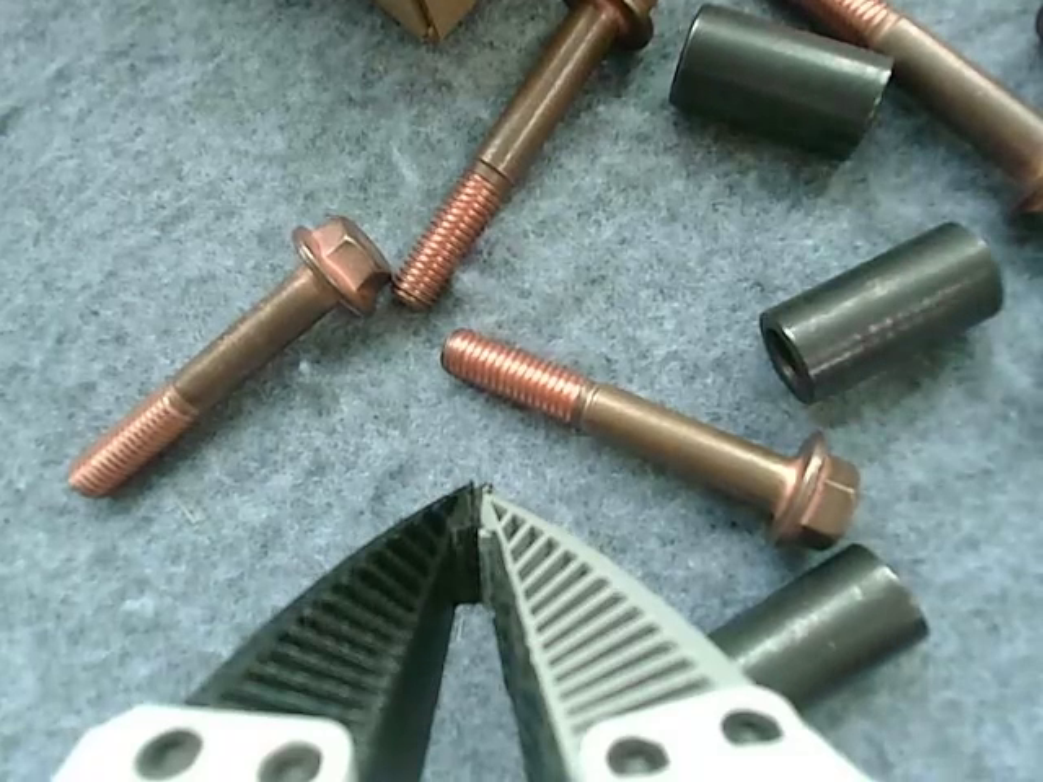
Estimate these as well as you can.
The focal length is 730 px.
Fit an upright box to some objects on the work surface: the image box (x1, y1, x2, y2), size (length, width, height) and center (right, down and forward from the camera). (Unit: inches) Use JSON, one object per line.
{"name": "copper flange bolt", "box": [442, 331, 859, 549], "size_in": [2.9, 0.7, 0.6], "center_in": [0.8, 0.3, 5.2]}
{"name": "black metal cylinder", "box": [759, 223, 1004, 404], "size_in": [1.4, 0.7, 0.6], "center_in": [2.4, -0.5, 5.0]}
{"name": "black metal cylinder", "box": [670, 5, 893, 158], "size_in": [1.3, 0.6, 0.6], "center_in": [1.8, -2.1, 5.2]}
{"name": "copper flange bolt", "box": [68, 217, 391, 497], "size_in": [3.0, 0.6, 0.7], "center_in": [-2.3, -0.2, 5.6]}

